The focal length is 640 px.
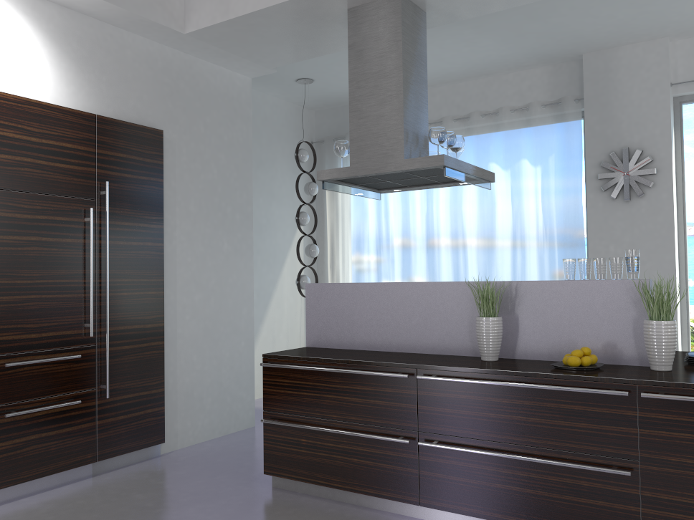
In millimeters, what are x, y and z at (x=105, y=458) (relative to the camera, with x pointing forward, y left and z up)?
(4379, 1672, -1370)

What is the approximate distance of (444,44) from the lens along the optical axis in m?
5.94

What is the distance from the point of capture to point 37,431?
3.98 m

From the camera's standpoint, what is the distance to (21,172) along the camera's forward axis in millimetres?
3931

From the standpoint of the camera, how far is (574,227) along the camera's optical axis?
6.32 meters

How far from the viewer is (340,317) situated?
14.2 feet

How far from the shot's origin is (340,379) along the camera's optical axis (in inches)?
147

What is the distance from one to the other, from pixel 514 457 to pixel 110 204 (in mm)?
3142

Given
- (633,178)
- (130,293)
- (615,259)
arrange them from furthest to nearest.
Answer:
1. (633,178)
2. (130,293)
3. (615,259)

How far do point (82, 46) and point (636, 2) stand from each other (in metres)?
4.24

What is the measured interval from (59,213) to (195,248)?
4.17 feet

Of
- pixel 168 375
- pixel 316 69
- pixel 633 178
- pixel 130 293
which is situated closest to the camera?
pixel 130 293

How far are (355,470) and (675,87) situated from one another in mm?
4711

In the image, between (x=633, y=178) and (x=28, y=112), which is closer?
(x=28, y=112)

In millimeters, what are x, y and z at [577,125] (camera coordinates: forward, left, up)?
(6347, -2292, 1337)

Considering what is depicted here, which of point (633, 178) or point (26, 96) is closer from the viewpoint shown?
point (26, 96)

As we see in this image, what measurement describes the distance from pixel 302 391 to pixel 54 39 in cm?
285

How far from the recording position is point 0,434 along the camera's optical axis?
12.4 ft

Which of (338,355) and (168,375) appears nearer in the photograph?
(338,355)

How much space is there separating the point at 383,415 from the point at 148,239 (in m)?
2.30

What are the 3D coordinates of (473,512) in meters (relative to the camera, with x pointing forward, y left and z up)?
(3.28, -0.65, -1.30)

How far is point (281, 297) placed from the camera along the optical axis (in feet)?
24.7

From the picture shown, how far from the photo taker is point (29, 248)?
13.0 feet
